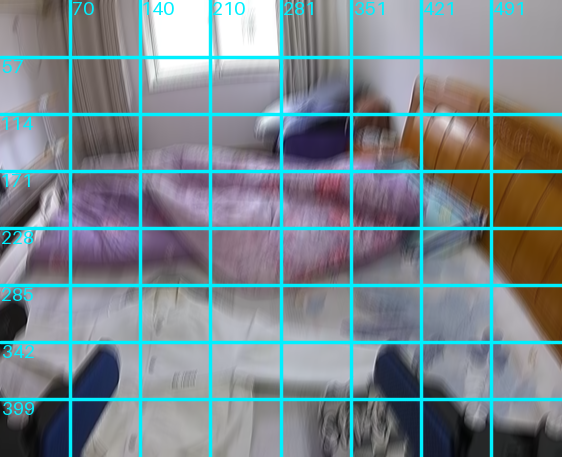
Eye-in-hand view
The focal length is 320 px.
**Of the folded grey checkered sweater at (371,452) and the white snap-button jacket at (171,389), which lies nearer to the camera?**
the folded grey checkered sweater

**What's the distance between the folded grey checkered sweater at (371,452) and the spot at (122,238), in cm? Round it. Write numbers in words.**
one hundred twelve centimetres

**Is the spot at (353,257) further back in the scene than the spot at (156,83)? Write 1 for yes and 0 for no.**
0

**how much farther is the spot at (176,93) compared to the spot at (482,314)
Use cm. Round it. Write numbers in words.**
two hundred twenty centimetres

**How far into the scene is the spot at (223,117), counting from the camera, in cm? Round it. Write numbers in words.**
three hundred thirty-one centimetres

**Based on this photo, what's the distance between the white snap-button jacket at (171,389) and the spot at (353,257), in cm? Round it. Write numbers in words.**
seventy-two centimetres

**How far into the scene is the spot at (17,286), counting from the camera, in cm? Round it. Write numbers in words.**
ninety-nine centimetres

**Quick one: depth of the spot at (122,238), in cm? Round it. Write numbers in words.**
one hundred seventeen centimetres

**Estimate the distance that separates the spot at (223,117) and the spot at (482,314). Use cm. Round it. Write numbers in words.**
three hundred ten centimetres

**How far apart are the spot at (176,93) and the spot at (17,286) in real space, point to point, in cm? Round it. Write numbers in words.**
two hundred seventy-one centimetres

